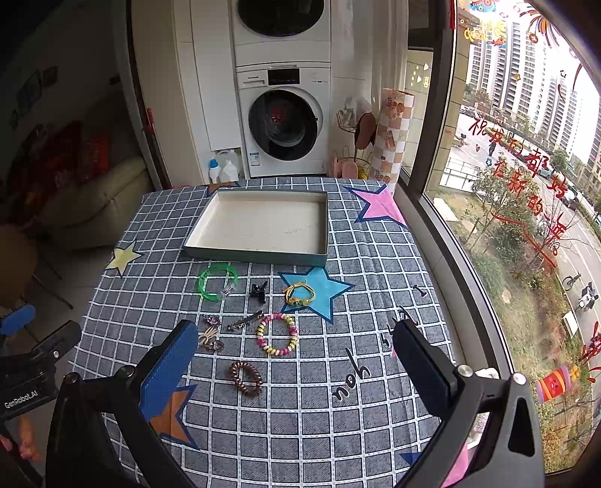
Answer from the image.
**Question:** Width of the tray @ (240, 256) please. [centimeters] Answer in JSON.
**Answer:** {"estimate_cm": 30.0}

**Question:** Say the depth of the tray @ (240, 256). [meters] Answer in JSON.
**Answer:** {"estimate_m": 0.435}

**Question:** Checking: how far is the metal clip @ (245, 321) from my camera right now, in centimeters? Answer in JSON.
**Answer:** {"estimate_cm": 36.0}

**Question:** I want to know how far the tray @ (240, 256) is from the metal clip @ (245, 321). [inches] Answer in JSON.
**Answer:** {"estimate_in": 5.2}

